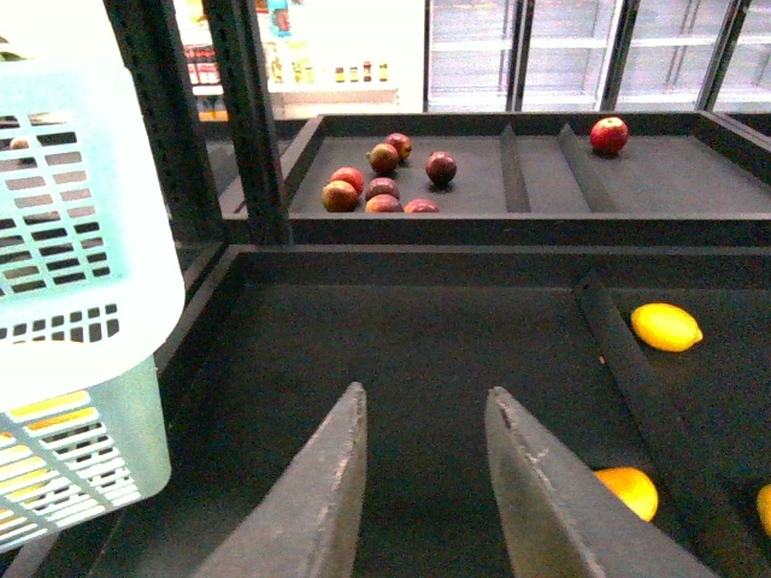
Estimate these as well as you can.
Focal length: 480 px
Q1. Say whether the arm needs to shift left or right to align with the basket near <92, 288>. Return JSON.
A1. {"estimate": "left"}

Q2. 40cm forward along the gripper axis — would that still leave it short of the basket near <92, 288>? Return JSON.
A2. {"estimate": false}

